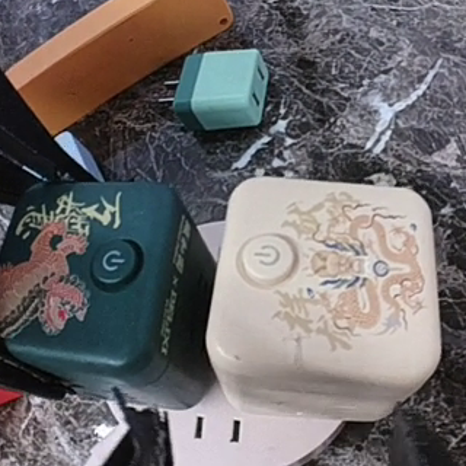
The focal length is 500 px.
Operator: What's the vertical misalignment between the gripper heading and the cream cube plug, seen in the wrist cam? Don't use digits.
Robot: Up: nine millimetres
Operator: Tool tip moves 38 millimetres along its heading. Still short of the cream cube plug afterwards?
Robot: Nope
Operator: How far left or right should I steer the arm to line up with the cream cube plug? Don't use digits.
Robot: Right: seven millimetres
